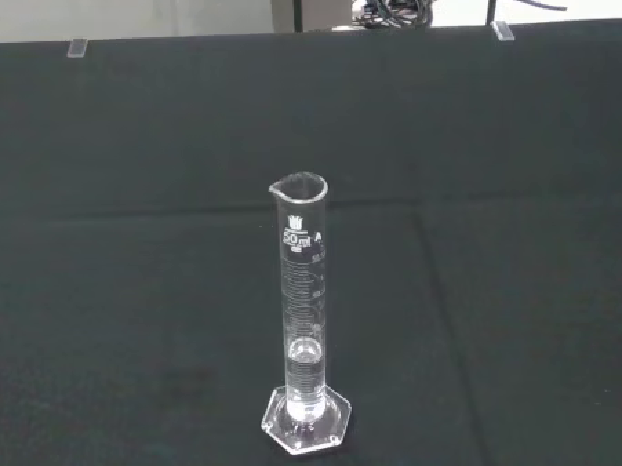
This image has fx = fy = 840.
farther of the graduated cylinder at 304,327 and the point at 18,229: The point at 18,229.
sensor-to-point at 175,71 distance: 94.3 cm.
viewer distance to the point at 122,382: 59.8 cm.
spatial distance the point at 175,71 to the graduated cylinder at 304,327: 52.2 cm.
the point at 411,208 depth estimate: 75.0 cm.
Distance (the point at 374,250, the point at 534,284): 13.3 cm.
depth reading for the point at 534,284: 67.2 cm.
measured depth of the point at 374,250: 70.6 cm.
